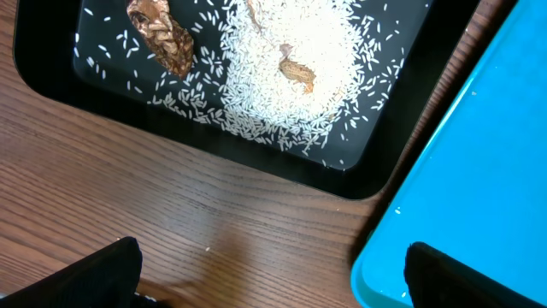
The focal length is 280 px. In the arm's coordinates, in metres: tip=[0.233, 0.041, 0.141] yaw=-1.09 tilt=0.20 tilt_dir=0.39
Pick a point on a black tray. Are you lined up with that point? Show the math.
Black tray: pixel (55, 77)
Going straight down, the gripper lands at: (270, 152)
Offset right in the image ≈ -0.157 m
Offset up in the image ≈ 0.058 m
Image right, in the arm's axes = (cos(yaw), sin(yaw)) = (cos(-1.09), sin(-1.09)) = (0.462, -0.887)
Image up, in the arm's axes = (-sin(yaw), cos(yaw)) = (0.887, 0.462)
Move = offset right · image right + offset up · image up = -0.157 · (0.462, -0.887) + 0.058 · (0.887, 0.462) = (-0.021, 0.166) m
Goal = tip + move = (0.233, 0.041) + (-0.021, 0.166) = (0.212, 0.207) m
Distance to move = √((-0.021)² + 0.166²) = 0.167 m
Lined up (within 0.02 m)? 0.167 ≥ 0.02, so no
